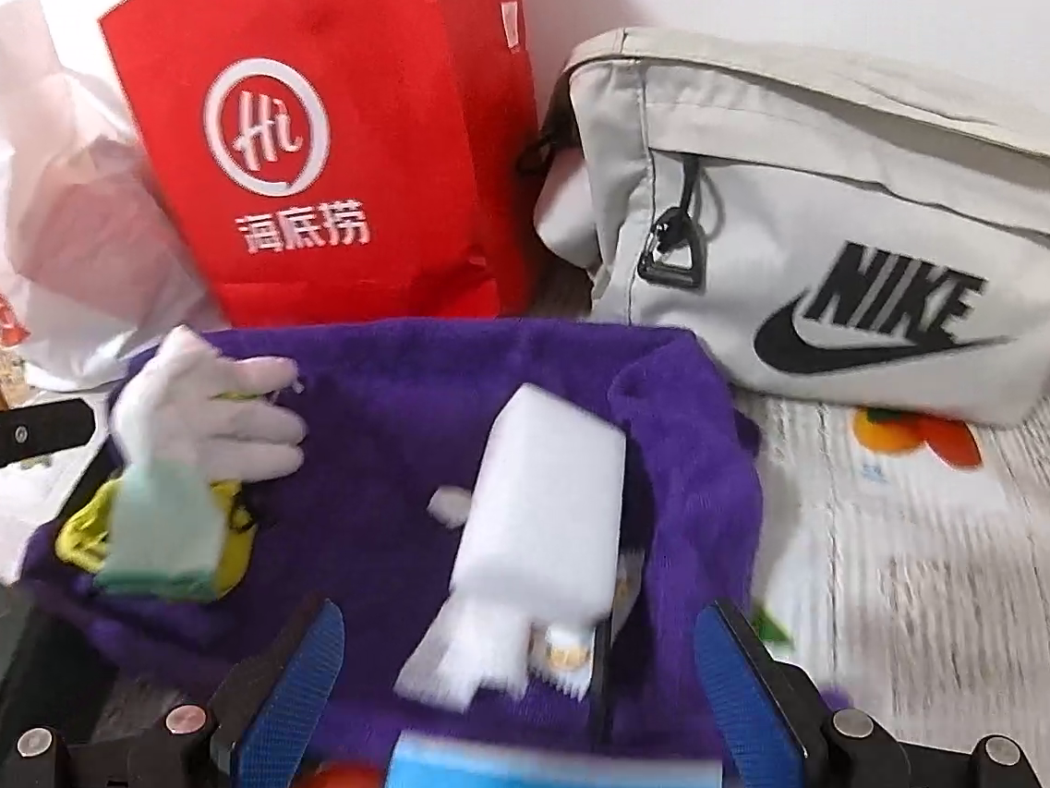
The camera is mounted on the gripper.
For the light grey Nike pouch to end up at the crumpled white tissue, does it shift right or left?
Left.

If the light grey Nike pouch stays put, which way does the white foam block at (546, 522) go to reach it, right or left?
Right.

For grasp planning: is the width of the white foam block at (546, 522) more than 2.8cm? Return a boolean.
True

Direction in the image for moving the white foam block at (546, 522) to the crumpled white tissue? Answer up or down.
Down.

To get to the light grey Nike pouch, does the white foam block at (546, 522) need to travel up or down in the frame?
Up.

